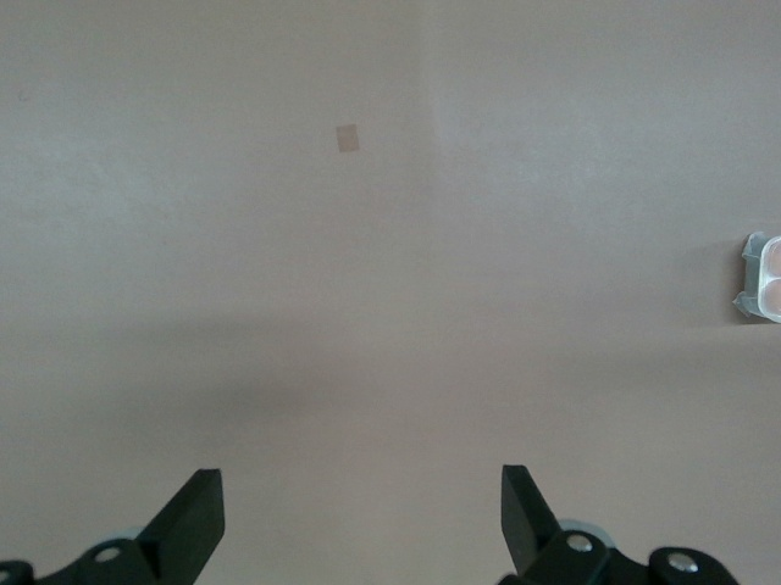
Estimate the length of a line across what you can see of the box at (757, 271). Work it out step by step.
True size ≈ 10.1 cm
Edge pixels: (757, 232), (757, 316)
Size in pixels = 316 - 232 = 84 px
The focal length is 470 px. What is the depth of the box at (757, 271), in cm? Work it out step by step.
Depth = focal length · true size / size in pixels = 470 · 10.1 / 84 = 56.5 cm
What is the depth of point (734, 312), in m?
0.583
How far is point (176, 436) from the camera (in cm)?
59.9
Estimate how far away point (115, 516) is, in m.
0.615
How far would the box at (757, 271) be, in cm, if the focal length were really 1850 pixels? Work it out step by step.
Depth = focal length · true size / size in pixels = 1850 · 10.1 / 84 = 222.4 cm
